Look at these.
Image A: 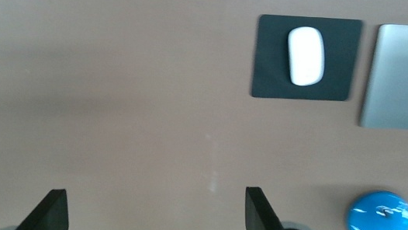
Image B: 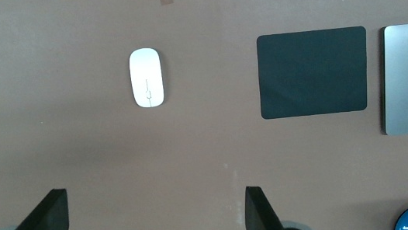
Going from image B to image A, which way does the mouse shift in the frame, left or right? Right.
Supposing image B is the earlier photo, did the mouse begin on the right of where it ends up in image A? No.
